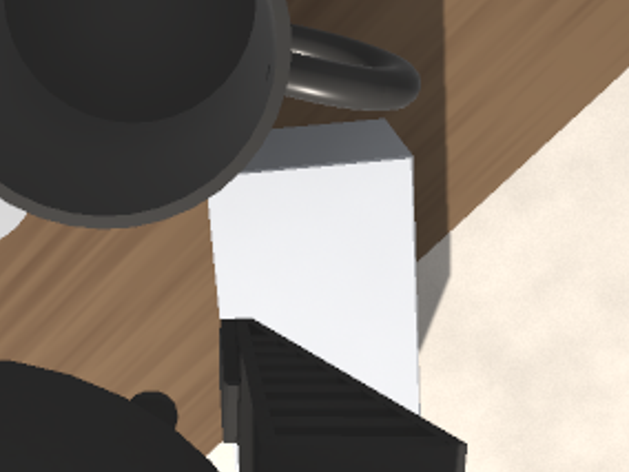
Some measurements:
Tell me the distance from the viewpoint to the mug seen at (116, 40).
The mug seen at (116, 40) sits about 25.6 centimeters away.
What distance separates pixel (355, 169) from the mug seen at (116, 40)?
Approximately 8.0 centimeters.
What's the z-distance of the block seen at (326, 251) from the camera?
It's 24.9 centimeters away.
How far is pixel (204, 233) from me, looking through this camera?
Estimated at 28.6 centimeters.
Need depth of pixel (370, 342) from the camera.
Roughly 26.1 centimeters.
For the log: distance between pixel (370, 342) and the block seen at (326, 251)?
Roughly 3.1 centimeters.
